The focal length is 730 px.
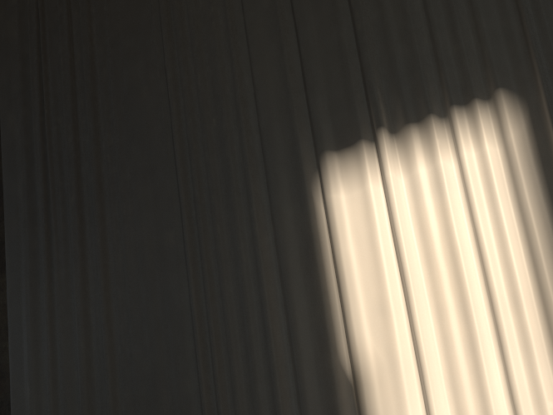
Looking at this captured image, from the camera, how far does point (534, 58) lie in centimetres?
648

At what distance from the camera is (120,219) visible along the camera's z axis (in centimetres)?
806

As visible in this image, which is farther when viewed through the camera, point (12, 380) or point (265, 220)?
point (12, 380)

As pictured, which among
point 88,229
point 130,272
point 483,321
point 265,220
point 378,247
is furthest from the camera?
point 88,229

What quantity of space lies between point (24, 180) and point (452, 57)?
16.8 feet

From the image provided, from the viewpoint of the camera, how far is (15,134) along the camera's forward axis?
9.24 m

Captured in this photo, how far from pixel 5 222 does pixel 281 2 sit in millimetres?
4131

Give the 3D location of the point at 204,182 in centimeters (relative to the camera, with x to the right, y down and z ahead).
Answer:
(-75, -25, 772)

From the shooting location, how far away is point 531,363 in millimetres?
5720

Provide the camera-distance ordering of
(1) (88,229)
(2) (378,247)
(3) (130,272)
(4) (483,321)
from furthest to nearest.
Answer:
(1) (88,229) → (3) (130,272) → (2) (378,247) → (4) (483,321)

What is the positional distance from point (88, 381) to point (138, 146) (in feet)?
8.63

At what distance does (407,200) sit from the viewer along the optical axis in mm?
6675

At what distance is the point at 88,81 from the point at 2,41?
1.84 metres

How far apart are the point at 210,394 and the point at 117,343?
1.33 meters

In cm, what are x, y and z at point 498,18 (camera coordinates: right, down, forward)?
(189, -158, 682)

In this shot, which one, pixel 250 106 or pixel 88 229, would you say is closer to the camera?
pixel 250 106

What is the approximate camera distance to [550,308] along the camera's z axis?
577cm

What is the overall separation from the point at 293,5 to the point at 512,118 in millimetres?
2579

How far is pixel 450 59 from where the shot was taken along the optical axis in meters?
6.88

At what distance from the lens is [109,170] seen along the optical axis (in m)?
8.33

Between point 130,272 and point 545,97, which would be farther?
point 130,272

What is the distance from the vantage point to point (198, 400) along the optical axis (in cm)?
697

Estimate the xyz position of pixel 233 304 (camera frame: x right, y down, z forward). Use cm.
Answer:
(-42, 94, 710)
